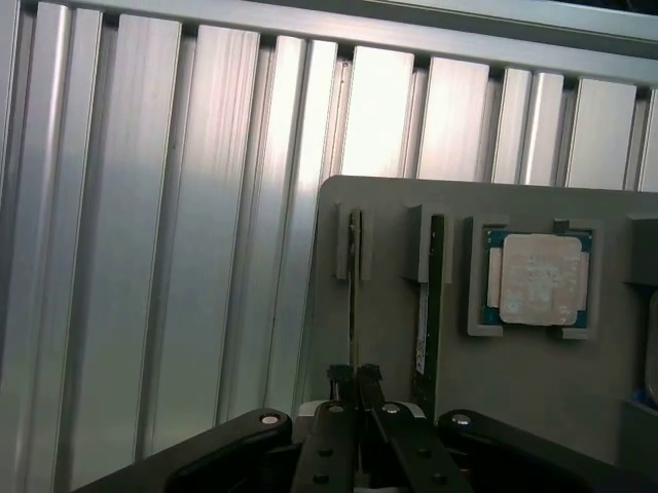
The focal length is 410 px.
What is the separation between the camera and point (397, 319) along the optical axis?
0.20m

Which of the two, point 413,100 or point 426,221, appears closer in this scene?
point 426,221

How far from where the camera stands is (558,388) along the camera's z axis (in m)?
0.21

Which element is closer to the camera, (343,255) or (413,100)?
(343,255)

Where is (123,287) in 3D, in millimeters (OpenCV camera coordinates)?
(-104, 18, 205)

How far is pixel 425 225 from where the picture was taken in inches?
7.22

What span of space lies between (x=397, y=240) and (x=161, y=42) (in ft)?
0.51

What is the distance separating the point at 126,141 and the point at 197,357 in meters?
0.12

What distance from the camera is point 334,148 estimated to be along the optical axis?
0.686ft

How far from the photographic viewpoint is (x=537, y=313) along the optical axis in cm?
19.3

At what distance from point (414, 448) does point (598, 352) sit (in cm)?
17.1

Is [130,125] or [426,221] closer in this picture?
[426,221]

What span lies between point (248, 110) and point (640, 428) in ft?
0.82

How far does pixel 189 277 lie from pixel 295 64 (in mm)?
123

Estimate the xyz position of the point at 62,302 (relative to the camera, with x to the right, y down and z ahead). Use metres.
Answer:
(-0.135, 0.026, 0.204)

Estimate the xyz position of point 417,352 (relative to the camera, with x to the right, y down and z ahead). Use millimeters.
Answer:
(44, 50, 198)

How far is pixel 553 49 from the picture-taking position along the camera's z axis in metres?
0.21

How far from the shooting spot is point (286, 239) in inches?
8.20

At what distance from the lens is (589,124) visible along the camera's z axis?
21.2 centimetres

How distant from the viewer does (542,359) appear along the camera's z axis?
8.09 inches

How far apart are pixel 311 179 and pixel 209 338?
9.7cm
